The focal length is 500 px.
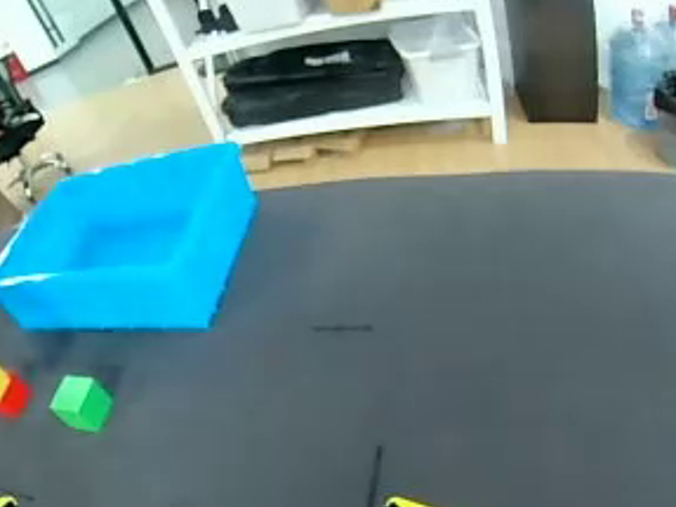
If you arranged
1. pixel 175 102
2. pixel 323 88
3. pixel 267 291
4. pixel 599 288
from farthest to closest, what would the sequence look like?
pixel 175 102, pixel 323 88, pixel 267 291, pixel 599 288

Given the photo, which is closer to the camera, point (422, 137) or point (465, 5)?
point (465, 5)

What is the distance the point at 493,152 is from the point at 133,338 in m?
1.605

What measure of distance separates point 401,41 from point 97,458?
180.8 cm

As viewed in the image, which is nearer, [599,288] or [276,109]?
[599,288]

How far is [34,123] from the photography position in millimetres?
2211

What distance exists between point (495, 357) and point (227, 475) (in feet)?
0.609

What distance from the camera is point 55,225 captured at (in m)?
0.468

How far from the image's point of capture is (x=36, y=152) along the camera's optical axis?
2.961m

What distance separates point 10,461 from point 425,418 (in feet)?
1.056

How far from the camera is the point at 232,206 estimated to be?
0.422m

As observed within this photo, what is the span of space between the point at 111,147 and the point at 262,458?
8.680 feet

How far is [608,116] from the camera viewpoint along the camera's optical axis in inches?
70.98

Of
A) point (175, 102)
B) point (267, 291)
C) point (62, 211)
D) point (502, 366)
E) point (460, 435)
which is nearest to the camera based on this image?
point (460, 435)

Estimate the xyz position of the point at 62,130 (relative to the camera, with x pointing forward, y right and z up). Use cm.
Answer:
(313.4, -190.8, 95.8)

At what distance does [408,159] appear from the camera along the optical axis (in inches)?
71.03

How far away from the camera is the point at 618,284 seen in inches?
12.89

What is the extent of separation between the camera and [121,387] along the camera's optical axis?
0.349 meters

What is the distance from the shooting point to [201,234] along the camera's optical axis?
0.365m

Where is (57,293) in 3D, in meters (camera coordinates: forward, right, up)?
(0.365, -0.230, -0.028)

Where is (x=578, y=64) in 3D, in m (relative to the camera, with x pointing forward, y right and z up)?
(1.641, 0.936, 0.728)

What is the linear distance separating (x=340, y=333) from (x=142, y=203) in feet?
0.898

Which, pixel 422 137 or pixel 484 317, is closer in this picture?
pixel 484 317
